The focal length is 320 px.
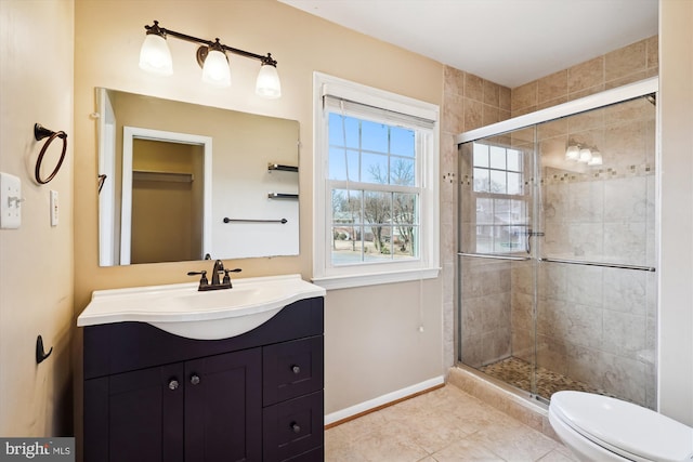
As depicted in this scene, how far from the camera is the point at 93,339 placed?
1.08 meters

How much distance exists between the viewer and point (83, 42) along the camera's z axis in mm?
1369

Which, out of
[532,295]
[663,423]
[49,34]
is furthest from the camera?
[532,295]

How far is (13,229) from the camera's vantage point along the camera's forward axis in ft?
2.56

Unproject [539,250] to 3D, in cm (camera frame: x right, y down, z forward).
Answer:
(145, 15, 240)

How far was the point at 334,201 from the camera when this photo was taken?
205cm

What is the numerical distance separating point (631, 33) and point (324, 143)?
2.17 meters

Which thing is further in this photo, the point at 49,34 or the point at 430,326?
the point at 430,326

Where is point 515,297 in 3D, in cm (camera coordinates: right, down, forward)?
(147, 57, 277)

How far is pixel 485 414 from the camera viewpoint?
2115 mm

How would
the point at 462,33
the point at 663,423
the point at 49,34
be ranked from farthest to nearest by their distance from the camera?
the point at 462,33 > the point at 663,423 > the point at 49,34

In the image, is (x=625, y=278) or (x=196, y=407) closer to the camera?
(x=196, y=407)

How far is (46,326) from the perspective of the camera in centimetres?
104

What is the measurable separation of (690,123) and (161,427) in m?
2.46

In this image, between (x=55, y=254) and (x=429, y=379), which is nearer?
(x=55, y=254)

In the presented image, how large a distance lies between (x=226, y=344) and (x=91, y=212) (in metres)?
0.84

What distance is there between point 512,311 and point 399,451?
65.4 inches

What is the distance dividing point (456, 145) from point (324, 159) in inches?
47.9

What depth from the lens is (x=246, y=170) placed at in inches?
67.9

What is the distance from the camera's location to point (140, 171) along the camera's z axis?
147 centimetres

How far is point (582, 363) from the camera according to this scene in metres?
2.43

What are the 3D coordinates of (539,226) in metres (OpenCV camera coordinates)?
(1.44, -0.03, 2.38)

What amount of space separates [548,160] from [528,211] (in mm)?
394
